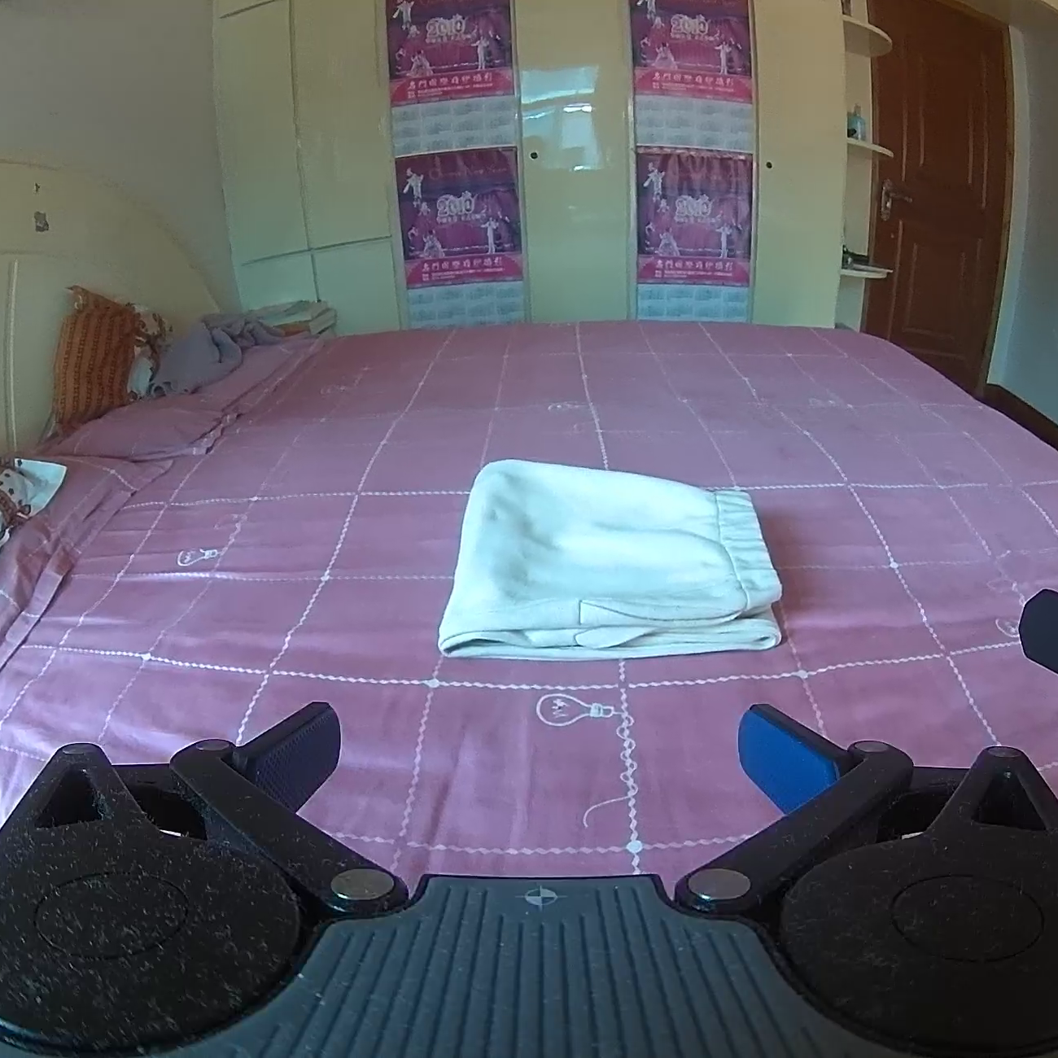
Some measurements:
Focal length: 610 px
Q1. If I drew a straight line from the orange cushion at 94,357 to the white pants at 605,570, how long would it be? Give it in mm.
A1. Straight line: 1115 millimetres.

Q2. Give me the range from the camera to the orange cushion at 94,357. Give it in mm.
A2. The camera is 931 millimetres from the orange cushion at 94,357.

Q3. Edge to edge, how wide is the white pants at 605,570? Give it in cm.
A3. Somewhere near 28.0 centimetres.

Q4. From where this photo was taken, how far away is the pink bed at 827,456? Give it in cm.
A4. Around 74.5 centimetres.

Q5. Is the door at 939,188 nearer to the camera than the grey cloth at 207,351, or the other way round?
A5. The grey cloth, I think.

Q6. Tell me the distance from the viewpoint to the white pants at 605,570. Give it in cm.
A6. Roughly 53.2 centimetres.

